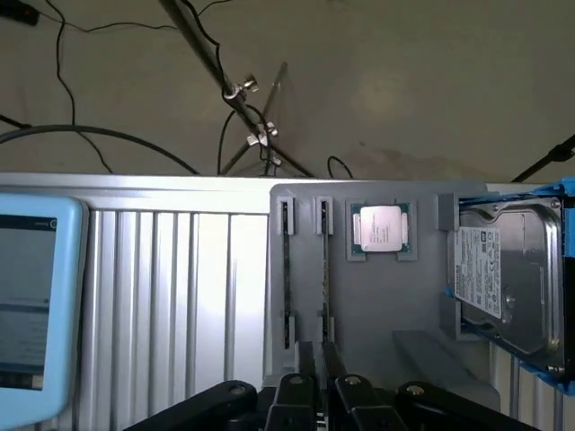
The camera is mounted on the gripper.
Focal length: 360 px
Q1. what is distance between the hard drive at <503, 279> and the tray at <376, 305>
A1. About 12.8 centimeters

Q2. I need to know which is nearer the camera, the tray at <376, 305> or the point at <425, 392>.
A2. The point at <425, 392>

Q3. What's the depth of the hard drive at <503, 279> in this frame?
A3. About 23.4 centimeters

Q4. What's the distance to the point at <521, 145> from the camera position?
A4. About 119.8 centimeters

Q5. how far is it the point at <65, 148> to the point at <144, 48>
A5. About 46.4 centimeters

Q6. Which one is more distant from the lens: the point at <65, 148> or the point at <530, 337>?
A6. The point at <65, 148>

